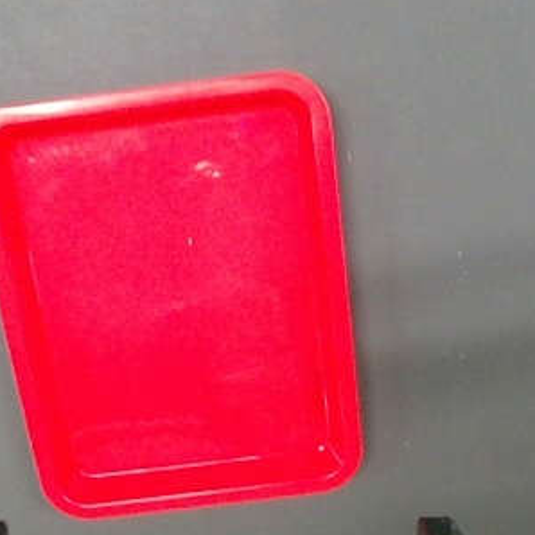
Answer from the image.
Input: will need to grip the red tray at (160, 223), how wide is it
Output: approx. 26.7 cm
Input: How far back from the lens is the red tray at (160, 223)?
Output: approx. 54.1 cm
